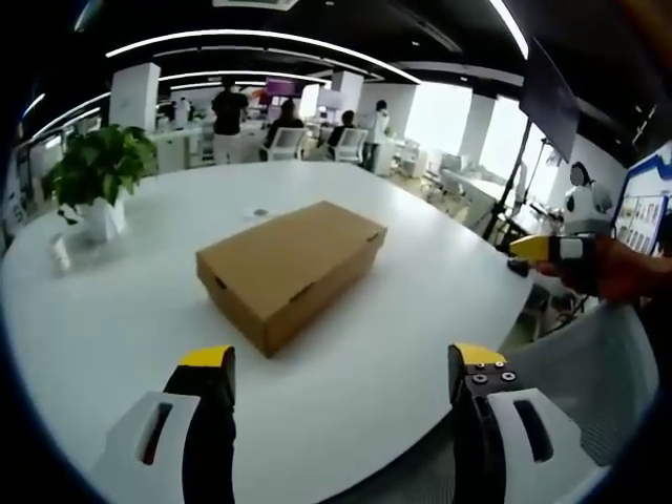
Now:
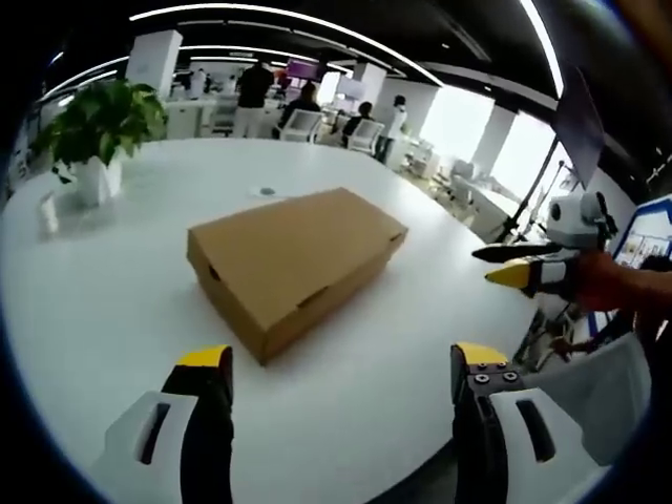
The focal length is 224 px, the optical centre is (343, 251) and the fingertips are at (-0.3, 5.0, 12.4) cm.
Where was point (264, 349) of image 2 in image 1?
[266, 339]
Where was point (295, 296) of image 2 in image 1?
[288, 292]
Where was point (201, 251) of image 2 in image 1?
[208, 268]
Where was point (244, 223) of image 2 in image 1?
[243, 240]
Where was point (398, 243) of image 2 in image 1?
[378, 242]
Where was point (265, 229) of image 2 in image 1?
[261, 243]
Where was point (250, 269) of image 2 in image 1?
[251, 276]
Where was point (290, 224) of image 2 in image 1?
[282, 237]
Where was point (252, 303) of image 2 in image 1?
[254, 301]
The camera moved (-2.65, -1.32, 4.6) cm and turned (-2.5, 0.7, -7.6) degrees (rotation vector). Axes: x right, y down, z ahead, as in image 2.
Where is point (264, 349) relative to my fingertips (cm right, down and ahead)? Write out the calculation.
Match in image 1: (266, 339)
Lens distortion: large, but it mostly cancels out here
Corrected for the turn = (266, 339) rotated by (2.5, -0.7, 7.6) degrees = (254, 317)
Parallax in y = 317 − 349 = -32 px
Pixels from centre = 317 − 251 = 66 px
Depth = (focal length × move down − pixels from centre × move ahead) / parallax = (224 × (-1.32) − 66 × 4.6) / (-32) = (-295.68 − 303.6) / (-32) = -599.28 / (-32) = 18.7 cm
Right of the camera ≈ -7.6 cm
Down from the camera ≈ 9.2 cm
From the fingertips = (right, down, depth) − fingertips = (-7.6, 9.2, 18.7) − (-0.3, 5.0, 12.4) = (-7.3, 4.2, 6.3) cm
Between the fingers? no
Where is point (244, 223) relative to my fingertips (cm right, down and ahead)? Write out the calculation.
Match in image 1: (243, 240)
Lens distortion: small
Corrected for the turn = (243, 240) rotated by (2.5, -0.7, 7.6) degrees = (242, 217)
Parallax in y = 217 − 223 = -6 px, too small to triangulate
Depth ≈ 25.4 cm
Right of the camera ≈ -12.2 cm
Down from the camera ≈ -3.5 cm
From the fingertips = (right, down, depth) − fingertips = (-12.2, -3.5, 25.4) − (-0.3, 5.0, 12.4) = (-11.9, -8.5, 13.0) cm
Between the fingers? no
